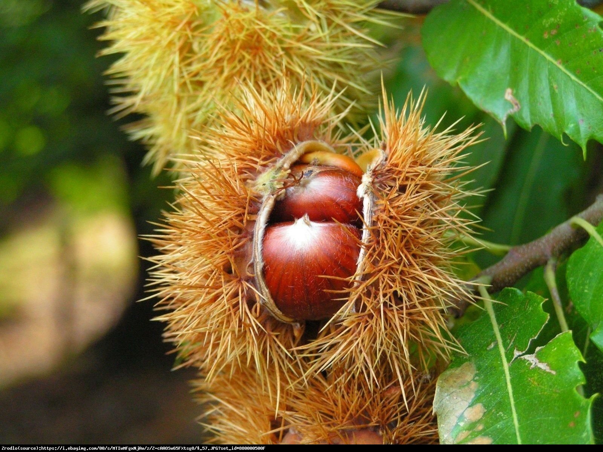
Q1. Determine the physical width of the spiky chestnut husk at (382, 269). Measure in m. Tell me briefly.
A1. 0.082m, roughly.

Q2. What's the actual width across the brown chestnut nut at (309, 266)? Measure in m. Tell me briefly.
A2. Around 0.025m, I'd say.

